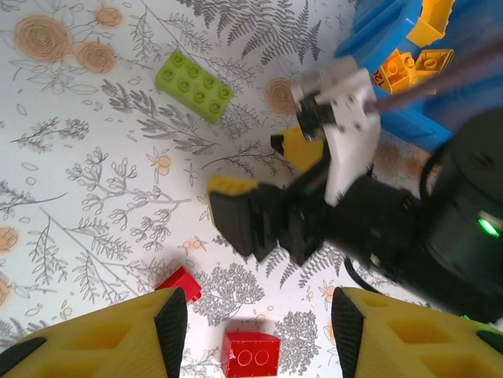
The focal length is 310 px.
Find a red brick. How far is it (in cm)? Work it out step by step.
Pixel: (250, 354)
Opposite edges: (222, 354), (279, 354)
Span in pixels = 279 - 222 = 57 px
True span ≈ 5.1 cm
Distance = focal length · true span / span in pixels = 310 · 5.1 / 57 = 27.7 cm
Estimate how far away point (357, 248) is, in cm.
19.5
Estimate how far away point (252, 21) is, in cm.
31.4
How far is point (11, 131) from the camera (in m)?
0.237
